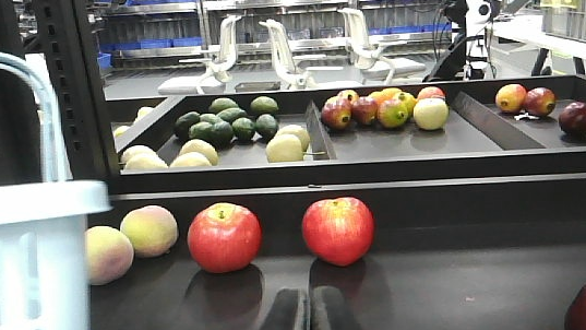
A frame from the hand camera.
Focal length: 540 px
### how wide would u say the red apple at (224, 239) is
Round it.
10 cm

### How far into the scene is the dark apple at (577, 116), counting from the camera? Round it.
118 cm

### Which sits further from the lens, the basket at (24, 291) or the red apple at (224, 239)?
the red apple

